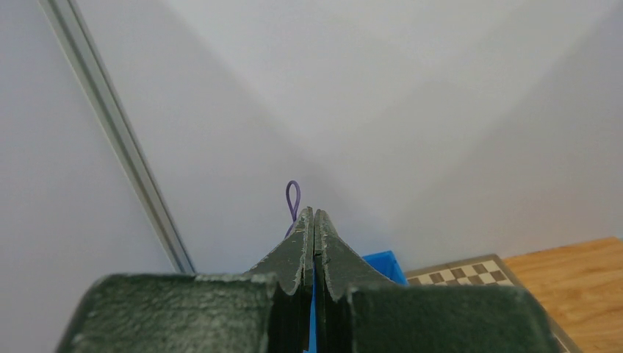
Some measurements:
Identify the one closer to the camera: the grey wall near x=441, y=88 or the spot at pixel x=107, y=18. the spot at pixel x=107, y=18
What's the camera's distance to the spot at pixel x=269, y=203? 0.670 m
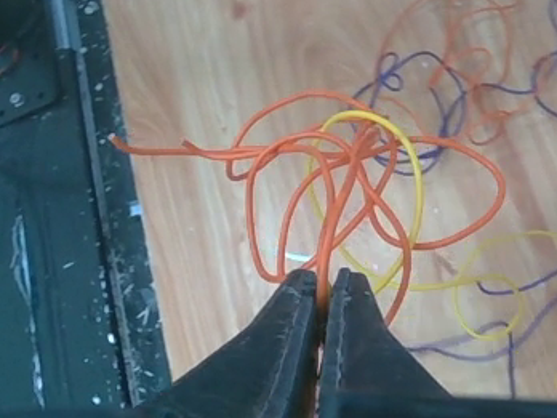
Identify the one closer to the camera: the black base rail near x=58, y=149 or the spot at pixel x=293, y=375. the spot at pixel x=293, y=375
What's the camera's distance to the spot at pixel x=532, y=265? 0.414 m
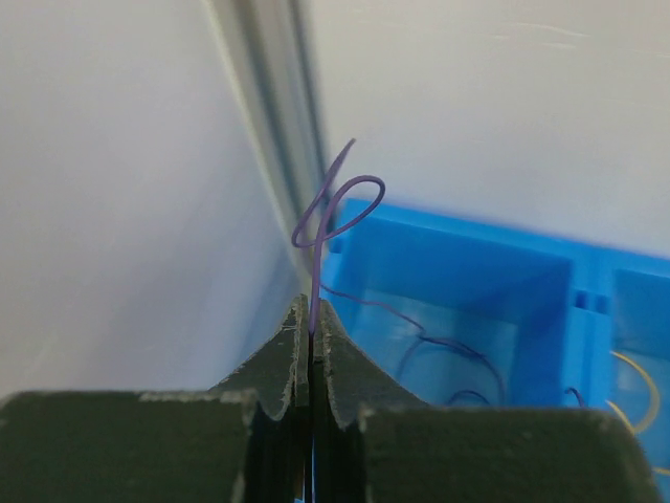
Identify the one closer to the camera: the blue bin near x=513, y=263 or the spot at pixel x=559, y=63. the spot at pixel x=559, y=63
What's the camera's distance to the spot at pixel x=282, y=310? 0.358 m
